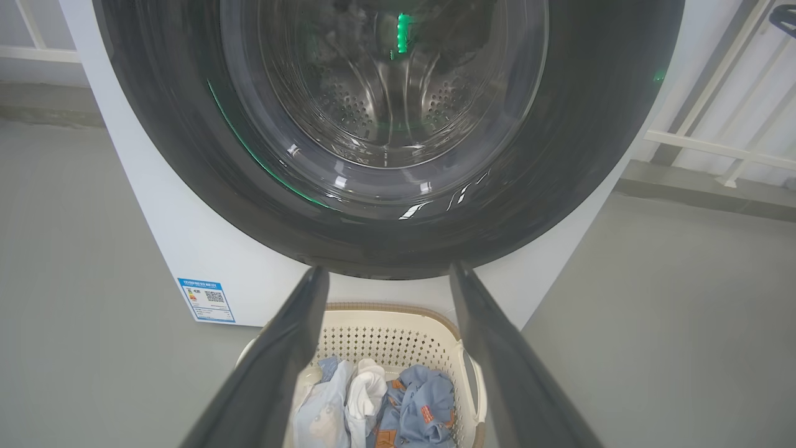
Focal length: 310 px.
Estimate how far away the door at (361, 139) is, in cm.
28.2
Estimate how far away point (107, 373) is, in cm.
43.6
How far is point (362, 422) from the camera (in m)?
0.363
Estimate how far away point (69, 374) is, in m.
0.425
